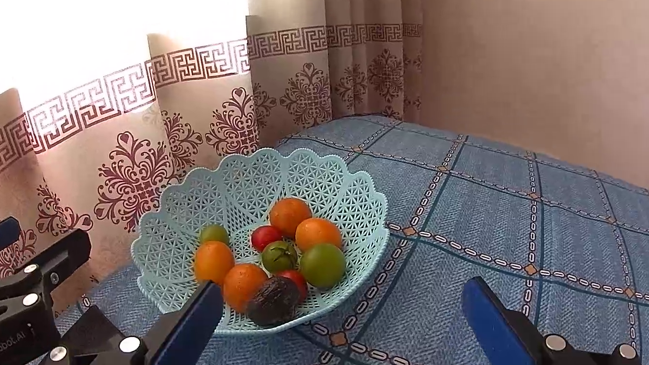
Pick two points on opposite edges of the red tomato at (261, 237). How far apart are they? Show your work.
Physical size ≈ 2.7 cm
Edge pixels: (251, 243), (278, 229)
Apparent size = √((278 - 251)² + (243 - 229)²) = 30 px
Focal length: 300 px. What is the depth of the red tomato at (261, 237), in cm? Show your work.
Distance from the camera = focal length · physical size / apparent size = 300 · 2.7 / 30 = 27.0 cm
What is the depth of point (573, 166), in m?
0.383
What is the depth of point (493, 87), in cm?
90.9
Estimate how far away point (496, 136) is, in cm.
99.1
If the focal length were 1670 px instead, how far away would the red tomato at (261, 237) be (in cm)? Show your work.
Distance from the camera = focal length · physical size / apparent size = 1670 · 2.7 / 30 = 150.3 cm
